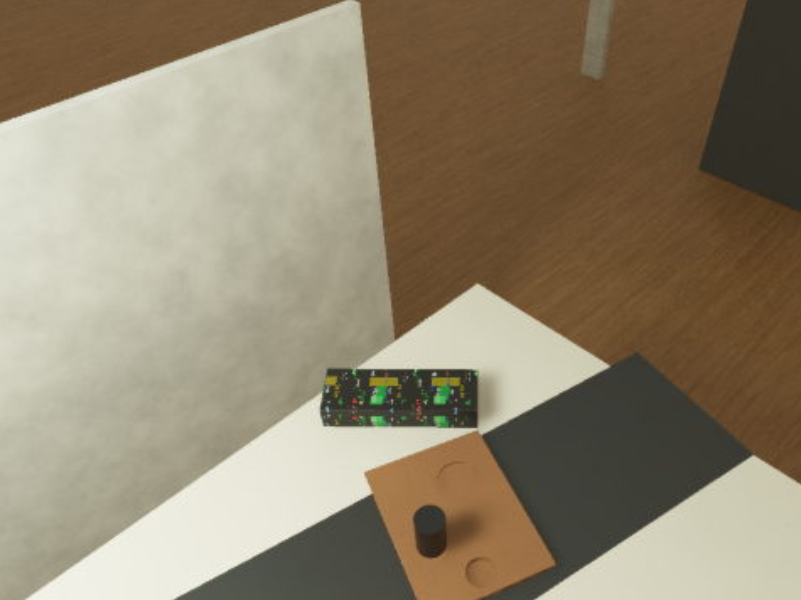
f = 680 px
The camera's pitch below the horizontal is 42 deg.
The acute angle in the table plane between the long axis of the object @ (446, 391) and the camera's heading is 82 deg.
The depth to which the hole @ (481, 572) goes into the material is 0.008 metres.
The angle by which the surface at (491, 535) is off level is 0 deg.
